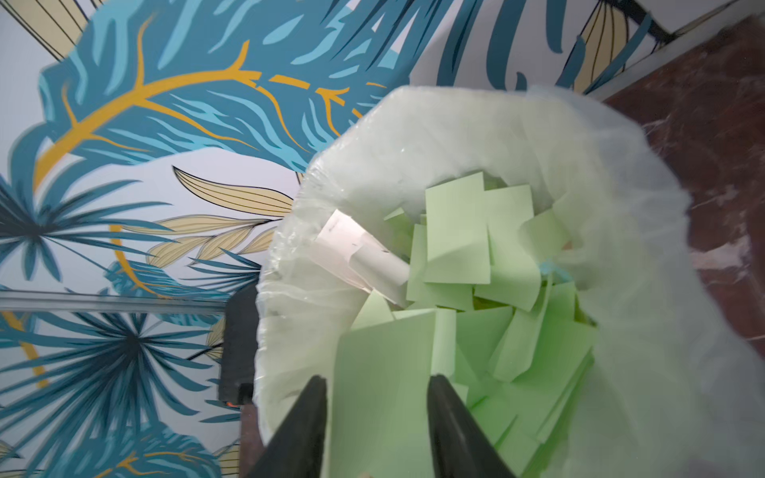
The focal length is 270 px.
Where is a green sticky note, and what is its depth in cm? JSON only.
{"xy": [455, 203], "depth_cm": 20.9}
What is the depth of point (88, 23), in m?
0.227
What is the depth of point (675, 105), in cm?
28.4
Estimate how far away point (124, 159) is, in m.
0.349
